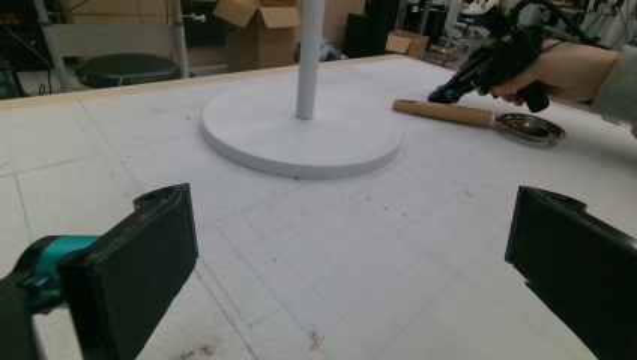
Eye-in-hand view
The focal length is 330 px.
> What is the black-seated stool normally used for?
Sitting on
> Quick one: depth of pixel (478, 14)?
373mm
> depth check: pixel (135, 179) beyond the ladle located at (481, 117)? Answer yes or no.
no
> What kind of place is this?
It looks like a cluttered workshop or lab.
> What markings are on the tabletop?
It has faint grid lines and a few small smudges.
